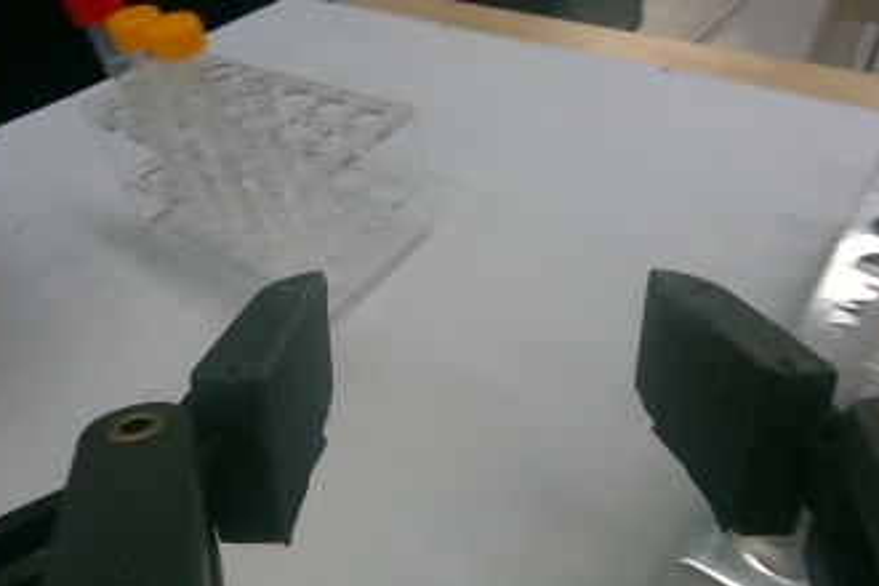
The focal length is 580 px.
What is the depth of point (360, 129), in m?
0.251
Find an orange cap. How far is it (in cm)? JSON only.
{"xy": [177, 33], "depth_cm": 21.4}
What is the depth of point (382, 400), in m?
0.239
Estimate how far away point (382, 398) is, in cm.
24.1
